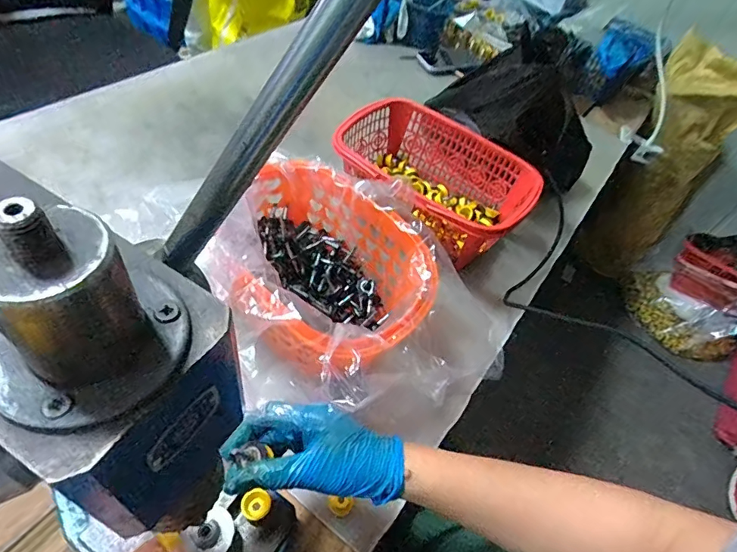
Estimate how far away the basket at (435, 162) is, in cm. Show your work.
Edge pixels: (366, 104), (509, 231)
Actual size ~ 28.6 cm
Size in pixels = sqrt((509 - 366)**2 + (231 - 104)**2) = 191 px
Focal length ~ 460 px
Depth = focal length * actual size / size in pixels = 460 * 28.6 / 191 = 68.9 cm
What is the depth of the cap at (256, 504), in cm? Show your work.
Edge pixels: (256, 488), (256, 522)
Actual size ~ 2.9 cm
Size in pixels = 522 - 488 = 34 px
Depth = focal length * actual size / size in pixels = 460 * 2.9 / 34 = 39.2 cm
